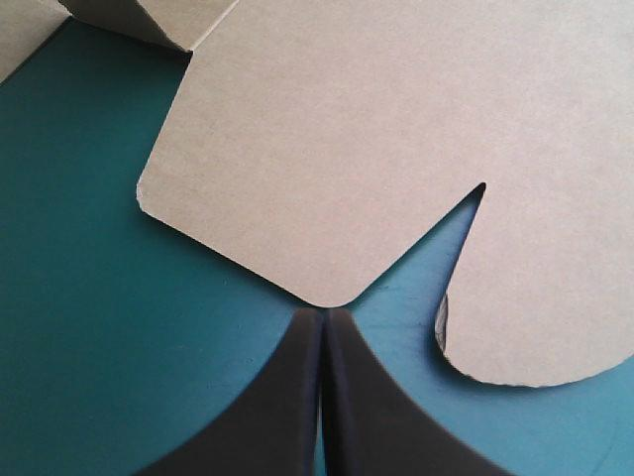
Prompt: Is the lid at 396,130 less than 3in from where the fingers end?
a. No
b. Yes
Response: a

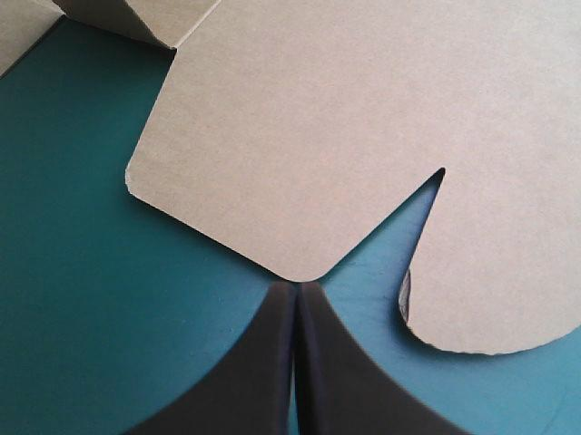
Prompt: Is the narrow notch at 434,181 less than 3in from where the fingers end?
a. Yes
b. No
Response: b

